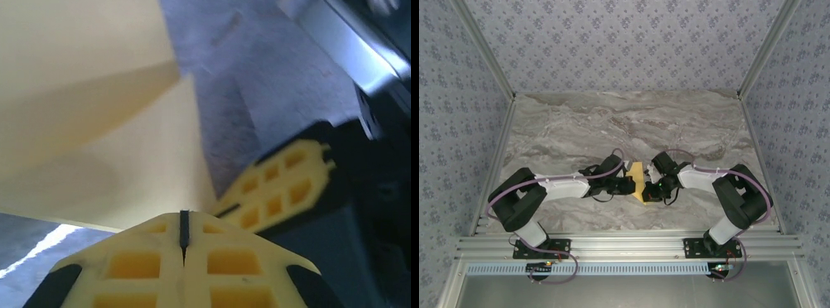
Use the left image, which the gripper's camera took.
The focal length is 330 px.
Operator: Horizontal alignment with the paper at pixel <35, 34> requires moving which way, left or right? Use a full sentence.
Robot: To bring the tool in line with the paper at pixel <35, 34>, nudge it left.
Operator: How far past the fingertips, in the pointing direction, is the paper at pixel <35, 34>? Use a full sentence.
Robot: Along where the gripper points, the separation between its tips and the paper at pixel <35, 34> is 0.033 m.
Operator: Hand frame: the paper at pixel <35, 34>'s up/down offset from the tool axis? Use a full sentence.
Robot: For the arm to point straight at the paper at pixel <35, 34>, its up/down shift in the gripper's own frame is 0.049 m up.
